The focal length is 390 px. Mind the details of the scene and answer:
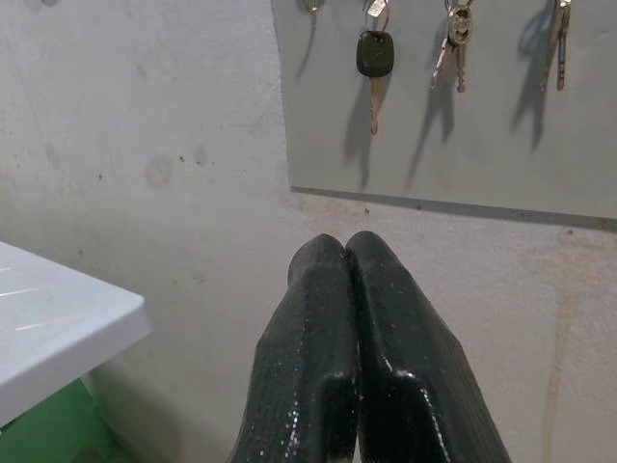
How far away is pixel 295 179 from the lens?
43.4cm

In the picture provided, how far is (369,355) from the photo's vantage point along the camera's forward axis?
0.205 feet

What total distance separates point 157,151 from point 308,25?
0.310 metres

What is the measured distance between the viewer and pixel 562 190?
28.8 cm

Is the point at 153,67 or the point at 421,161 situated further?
the point at 153,67

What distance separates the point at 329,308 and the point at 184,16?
0.486 metres

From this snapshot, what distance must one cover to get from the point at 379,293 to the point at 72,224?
0.911 m

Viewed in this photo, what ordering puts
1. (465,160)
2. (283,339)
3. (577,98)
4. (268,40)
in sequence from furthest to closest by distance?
1. (268,40)
2. (465,160)
3. (577,98)
4. (283,339)

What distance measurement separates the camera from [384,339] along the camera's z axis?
6.2 cm

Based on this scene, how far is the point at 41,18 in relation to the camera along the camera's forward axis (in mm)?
622

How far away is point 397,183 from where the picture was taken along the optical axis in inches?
14.29

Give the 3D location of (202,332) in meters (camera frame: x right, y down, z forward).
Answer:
(-0.178, 0.179, 0.666)

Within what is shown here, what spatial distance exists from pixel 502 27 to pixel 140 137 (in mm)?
493

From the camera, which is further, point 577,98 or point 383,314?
point 577,98

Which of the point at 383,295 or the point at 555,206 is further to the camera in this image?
the point at 555,206

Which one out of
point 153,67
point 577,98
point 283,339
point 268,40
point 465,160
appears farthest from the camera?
point 153,67

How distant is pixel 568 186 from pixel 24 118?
926 millimetres

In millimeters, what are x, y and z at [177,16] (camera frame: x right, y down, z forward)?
(-153, -246, 459)

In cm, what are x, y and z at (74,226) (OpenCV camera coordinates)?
(-49.0, -0.2, 82.3)

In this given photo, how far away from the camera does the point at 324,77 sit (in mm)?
369

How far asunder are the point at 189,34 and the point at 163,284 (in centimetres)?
41.5

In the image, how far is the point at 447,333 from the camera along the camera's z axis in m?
0.068

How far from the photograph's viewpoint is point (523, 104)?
0.282 meters
